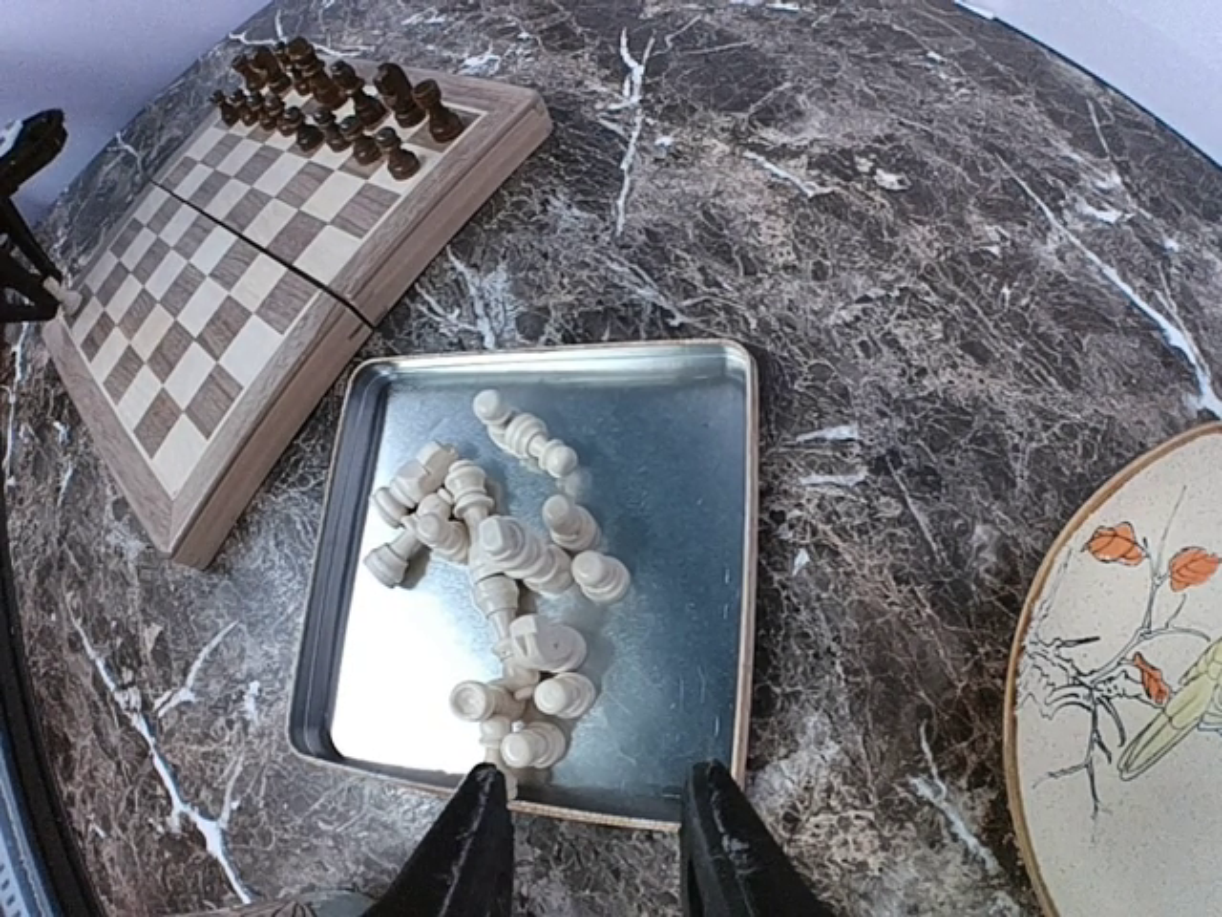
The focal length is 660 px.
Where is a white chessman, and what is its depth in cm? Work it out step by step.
Position in the image: (600, 574)
Endpoints: (580, 589), (621, 562)
Apparent size = √((621 − 580)² + (589 − 562)²) = 49 px
True size ≈ 1.6 cm
Distance from the camera = focal length × true size / apparent size = 660 × 1.6 / 49 = 21.6 cm
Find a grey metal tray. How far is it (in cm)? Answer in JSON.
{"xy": [655, 419], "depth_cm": 24.1}
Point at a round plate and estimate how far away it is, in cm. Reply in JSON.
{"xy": [1114, 686], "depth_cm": 15.7}
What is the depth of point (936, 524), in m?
0.20
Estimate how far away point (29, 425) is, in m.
0.37
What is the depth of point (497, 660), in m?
0.22
